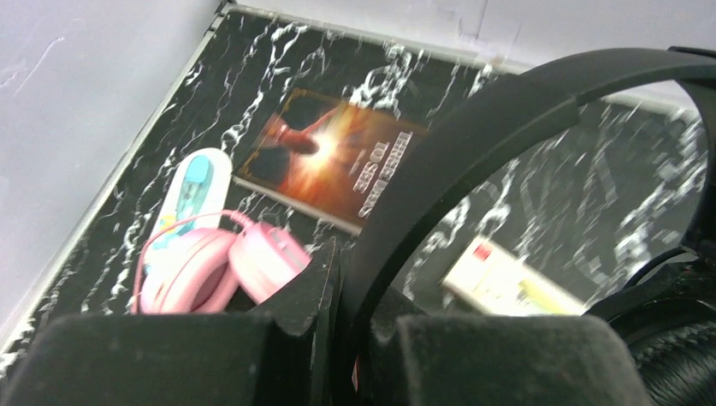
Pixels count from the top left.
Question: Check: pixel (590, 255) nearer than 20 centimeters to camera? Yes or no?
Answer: No

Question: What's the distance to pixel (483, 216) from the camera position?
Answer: The distance from the camera to pixel (483, 216) is 38.2 centimeters.

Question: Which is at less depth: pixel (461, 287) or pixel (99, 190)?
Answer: Of pixel (461, 287) and pixel (99, 190), the camera is closer to pixel (461, 287).

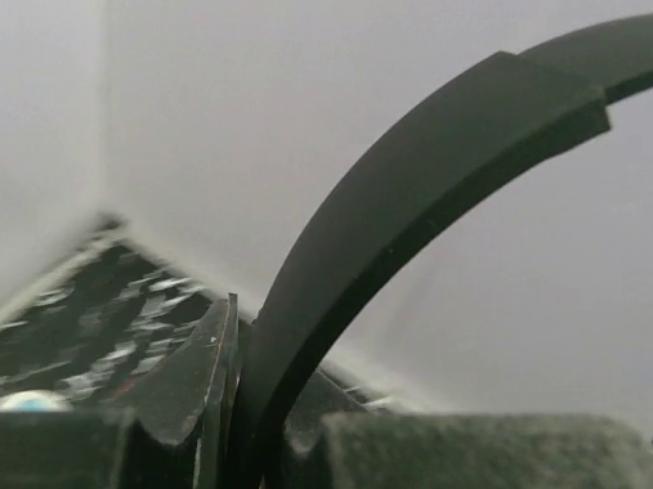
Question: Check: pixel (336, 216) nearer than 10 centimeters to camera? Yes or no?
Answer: Yes

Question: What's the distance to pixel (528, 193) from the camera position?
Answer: The distance from the camera to pixel (528, 193) is 47.9 centimeters.

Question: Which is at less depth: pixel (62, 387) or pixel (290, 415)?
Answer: Of pixel (62, 387) and pixel (290, 415), the camera is closer to pixel (290, 415).

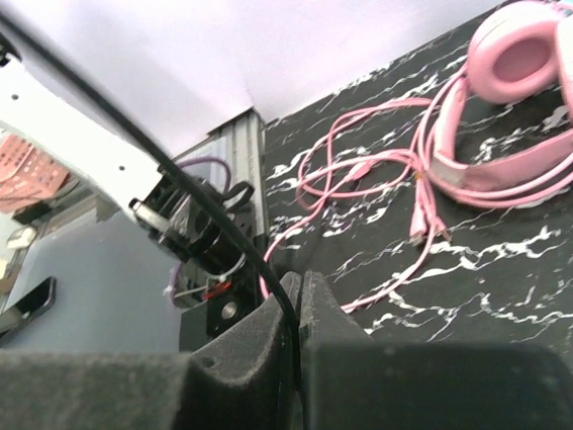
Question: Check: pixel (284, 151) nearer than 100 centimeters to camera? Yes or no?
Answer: Yes

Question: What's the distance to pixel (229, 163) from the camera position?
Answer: The distance from the camera to pixel (229, 163) is 72.1 centimeters.

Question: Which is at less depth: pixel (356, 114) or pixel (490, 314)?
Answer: Of pixel (356, 114) and pixel (490, 314), the camera is closer to pixel (490, 314).

